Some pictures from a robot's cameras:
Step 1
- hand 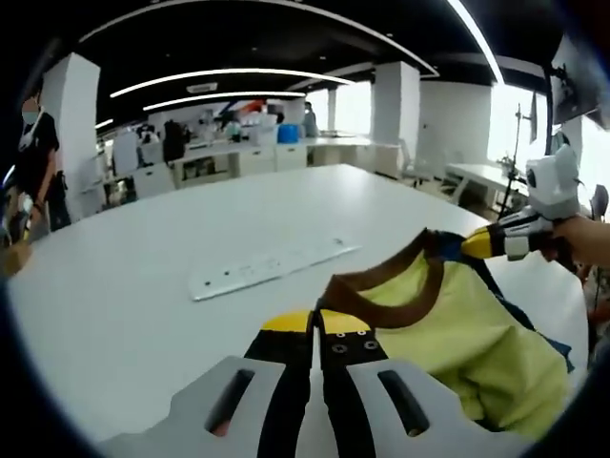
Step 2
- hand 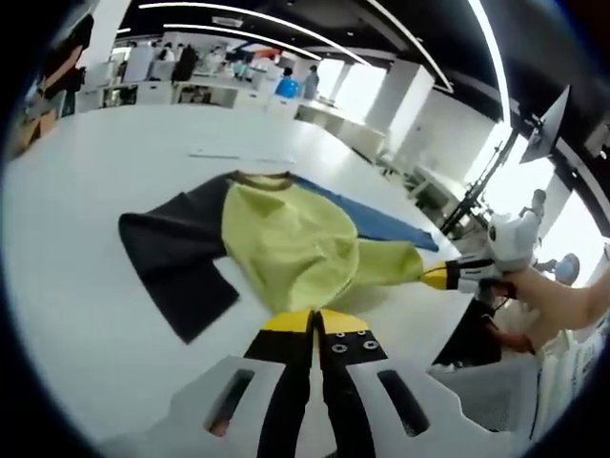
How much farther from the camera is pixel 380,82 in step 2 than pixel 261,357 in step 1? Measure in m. 3.77 m
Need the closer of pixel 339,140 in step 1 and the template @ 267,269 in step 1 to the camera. the template @ 267,269 in step 1
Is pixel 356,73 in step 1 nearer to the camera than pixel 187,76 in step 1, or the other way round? pixel 187,76 in step 1
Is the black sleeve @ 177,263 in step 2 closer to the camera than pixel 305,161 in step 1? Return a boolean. true
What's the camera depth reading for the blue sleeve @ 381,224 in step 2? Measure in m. ~0.47 m
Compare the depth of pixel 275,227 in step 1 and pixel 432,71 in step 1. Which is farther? pixel 432,71 in step 1
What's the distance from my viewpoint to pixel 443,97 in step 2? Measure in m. ~3.14 m
